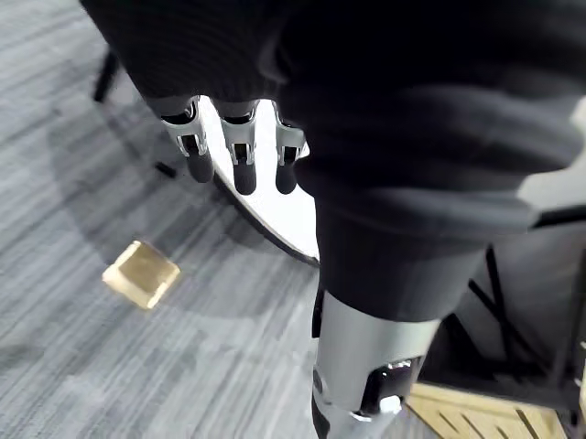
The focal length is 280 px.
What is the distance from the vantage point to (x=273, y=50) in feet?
0.18

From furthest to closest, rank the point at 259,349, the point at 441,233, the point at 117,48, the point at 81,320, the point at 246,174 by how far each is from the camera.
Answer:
the point at 259,349
the point at 81,320
the point at 246,174
the point at 117,48
the point at 441,233

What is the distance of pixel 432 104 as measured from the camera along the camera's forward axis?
1.81 inches

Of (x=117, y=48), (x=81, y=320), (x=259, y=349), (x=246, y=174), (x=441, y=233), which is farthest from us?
(x=259, y=349)

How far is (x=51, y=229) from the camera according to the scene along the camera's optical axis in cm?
48.6

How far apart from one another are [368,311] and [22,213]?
0.63 meters

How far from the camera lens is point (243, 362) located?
675mm

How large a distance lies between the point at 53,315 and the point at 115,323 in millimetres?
94

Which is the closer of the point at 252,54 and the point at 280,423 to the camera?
the point at 252,54

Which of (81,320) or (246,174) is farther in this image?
(81,320)

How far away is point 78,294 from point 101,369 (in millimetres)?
140

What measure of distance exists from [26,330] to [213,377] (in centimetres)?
34.9

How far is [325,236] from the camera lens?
2.52 inches

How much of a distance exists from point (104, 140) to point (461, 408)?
4.441 feet

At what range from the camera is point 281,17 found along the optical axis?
0.168ft

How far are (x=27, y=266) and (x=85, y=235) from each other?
93mm

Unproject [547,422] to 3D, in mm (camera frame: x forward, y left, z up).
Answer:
(799, -721, -570)

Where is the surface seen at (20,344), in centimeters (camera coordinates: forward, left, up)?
(43.7, 44.4, -18.5)

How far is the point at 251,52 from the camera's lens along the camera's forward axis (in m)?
0.06

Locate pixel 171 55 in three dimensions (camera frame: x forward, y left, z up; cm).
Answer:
(7.2, 3.3, 4.4)

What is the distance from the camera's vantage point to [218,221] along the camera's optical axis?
69.6 cm

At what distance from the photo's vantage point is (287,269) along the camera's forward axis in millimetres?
807
